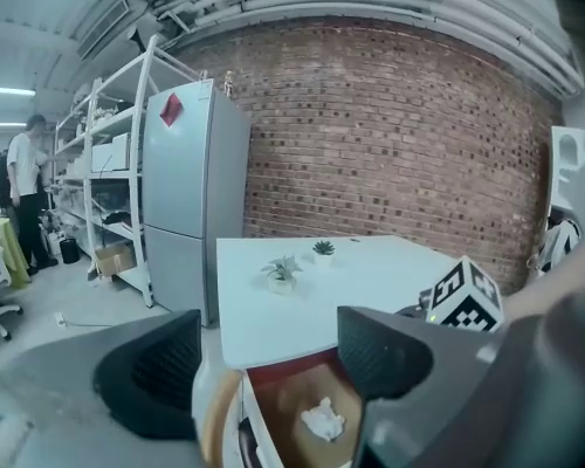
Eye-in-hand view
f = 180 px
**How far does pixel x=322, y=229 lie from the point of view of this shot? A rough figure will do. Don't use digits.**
fifty-two inches

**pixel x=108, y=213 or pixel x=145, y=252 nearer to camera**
pixel x=145, y=252

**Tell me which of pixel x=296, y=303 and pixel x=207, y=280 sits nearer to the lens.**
pixel x=296, y=303

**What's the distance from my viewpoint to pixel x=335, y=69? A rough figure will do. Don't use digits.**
thirty-nine inches

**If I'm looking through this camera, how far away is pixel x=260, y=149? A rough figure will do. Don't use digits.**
forty-nine inches

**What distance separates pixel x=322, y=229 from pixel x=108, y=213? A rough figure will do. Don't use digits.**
eighty-eight inches

